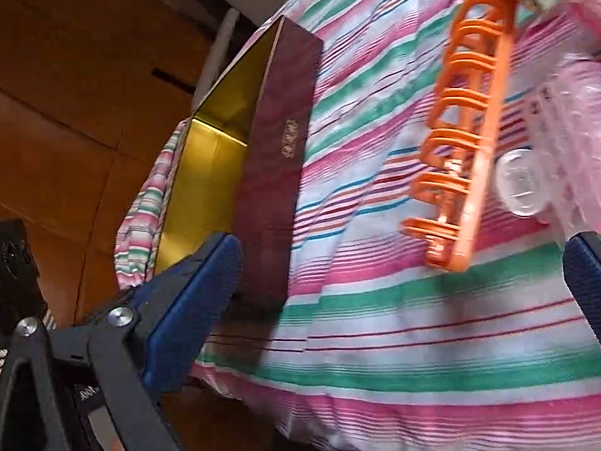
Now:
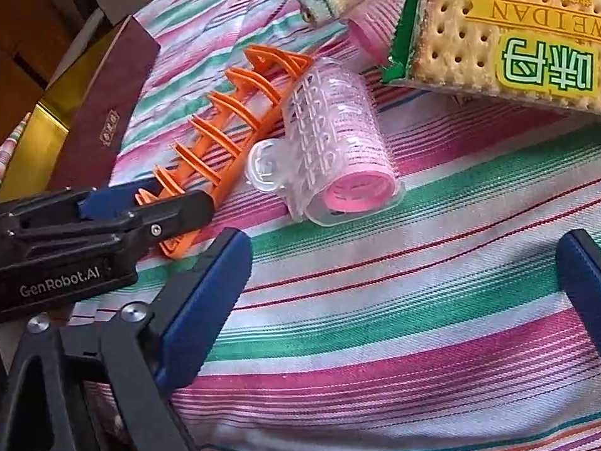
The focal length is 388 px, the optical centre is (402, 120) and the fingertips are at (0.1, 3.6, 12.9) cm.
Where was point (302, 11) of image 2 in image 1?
out of view
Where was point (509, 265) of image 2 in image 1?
out of view
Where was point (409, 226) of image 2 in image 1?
out of view
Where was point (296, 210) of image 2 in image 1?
[562, 228]
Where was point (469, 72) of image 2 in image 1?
out of view
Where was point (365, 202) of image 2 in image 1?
out of view
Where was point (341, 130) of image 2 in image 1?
out of view
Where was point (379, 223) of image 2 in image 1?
out of view
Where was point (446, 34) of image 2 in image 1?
out of view
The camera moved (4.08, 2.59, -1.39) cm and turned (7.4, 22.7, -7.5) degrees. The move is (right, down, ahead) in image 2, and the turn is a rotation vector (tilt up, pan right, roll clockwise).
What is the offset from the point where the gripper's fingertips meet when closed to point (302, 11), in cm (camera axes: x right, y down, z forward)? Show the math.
In image 1: out of view, so can't triangulate
Depth by eye ~ 18.3 cm
Right of the camera ~ -5.0 cm
Down from the camera ~ -5.4 cm
Offset = (right, down, depth) - fingertips = (-5.0, -5.4, 18.3) - (0.1, 3.6, 12.9) = (-5.1, -9.0, 5.4) cm
Would the fingertips close on that exact spot? no
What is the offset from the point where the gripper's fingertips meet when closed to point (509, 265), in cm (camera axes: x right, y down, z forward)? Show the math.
In image 1: out of view, so can't triangulate
Depth by eye ~ 11.6 cm
Right of the camera ~ 3.5 cm
Down from the camera ~ 4.7 cm
Offset = (right, down, depth) - fingertips = (3.5, 4.7, 11.6) - (0.1, 3.6, 12.9) = (3.4, 1.1, -1.3) cm
Would the fingertips close on that exact spot? maybe
